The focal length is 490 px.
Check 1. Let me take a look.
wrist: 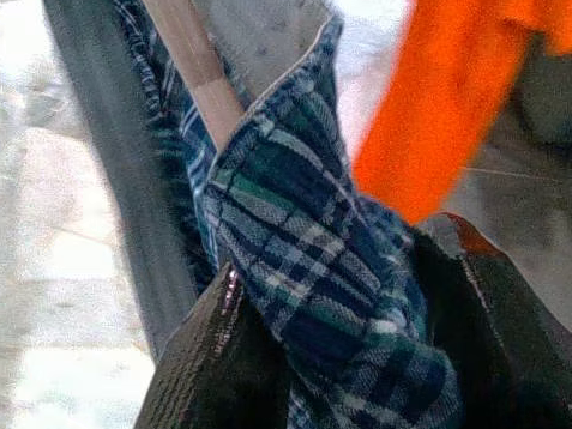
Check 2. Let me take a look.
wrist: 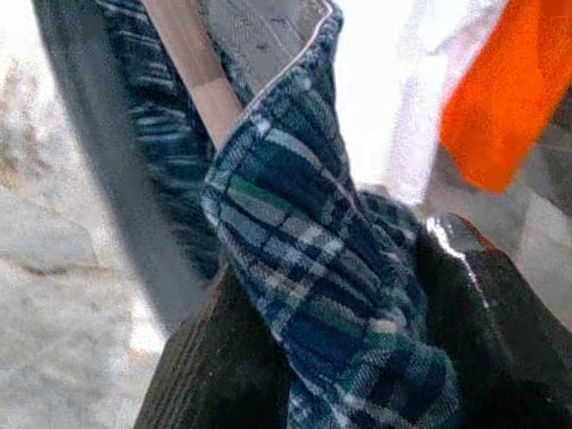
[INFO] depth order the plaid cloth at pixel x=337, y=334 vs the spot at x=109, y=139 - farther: the spot at x=109, y=139
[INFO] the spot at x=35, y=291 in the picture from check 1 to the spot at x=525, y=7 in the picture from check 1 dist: 86 centimeters
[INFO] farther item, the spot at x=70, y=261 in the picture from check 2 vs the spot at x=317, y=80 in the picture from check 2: the spot at x=70, y=261 in the picture from check 2
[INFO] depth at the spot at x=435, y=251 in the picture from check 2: 8 centimeters
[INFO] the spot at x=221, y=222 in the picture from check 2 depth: 6 centimeters
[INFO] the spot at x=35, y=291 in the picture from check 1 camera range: 88 centimeters
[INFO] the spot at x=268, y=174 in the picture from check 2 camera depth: 6 centimeters
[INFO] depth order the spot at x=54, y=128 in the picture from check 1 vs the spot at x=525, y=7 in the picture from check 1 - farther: the spot at x=54, y=128 in the picture from check 1
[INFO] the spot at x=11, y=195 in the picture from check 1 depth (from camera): 100 centimeters
